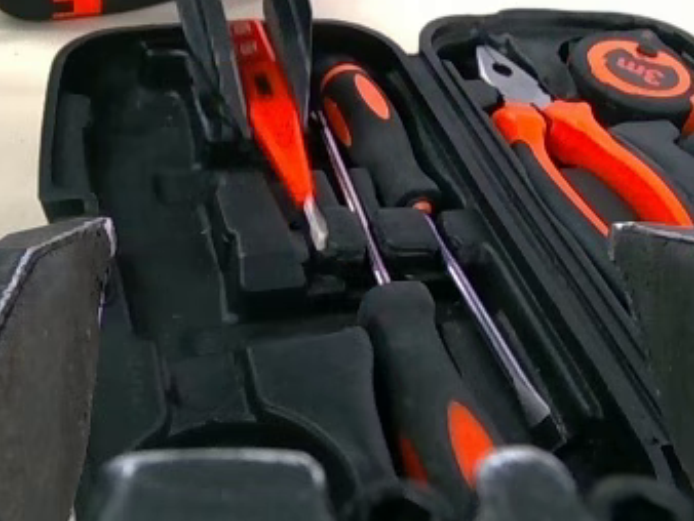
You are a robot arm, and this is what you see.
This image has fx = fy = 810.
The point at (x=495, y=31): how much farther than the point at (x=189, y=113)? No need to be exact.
I'd say 6 cm.

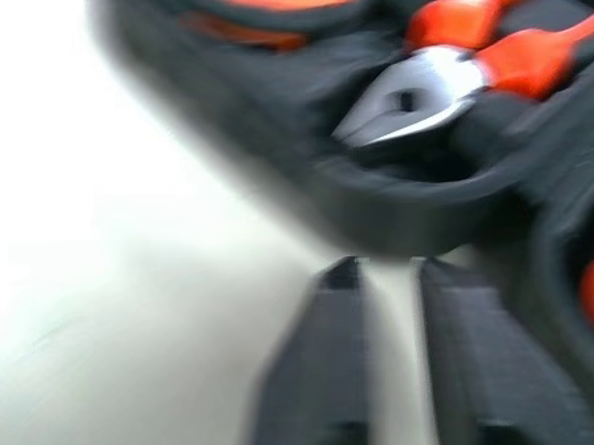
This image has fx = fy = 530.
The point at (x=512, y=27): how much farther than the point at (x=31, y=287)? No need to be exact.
I'd say 4 cm.

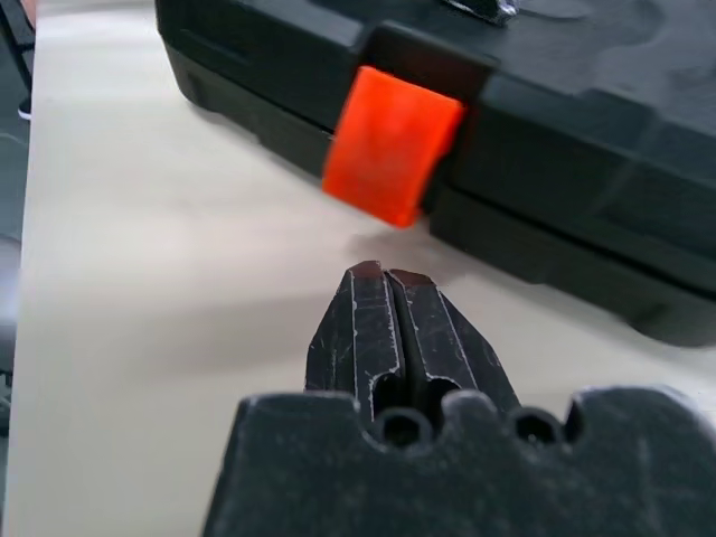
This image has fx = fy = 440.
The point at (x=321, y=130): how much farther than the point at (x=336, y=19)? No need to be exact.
I'd say 2 cm.

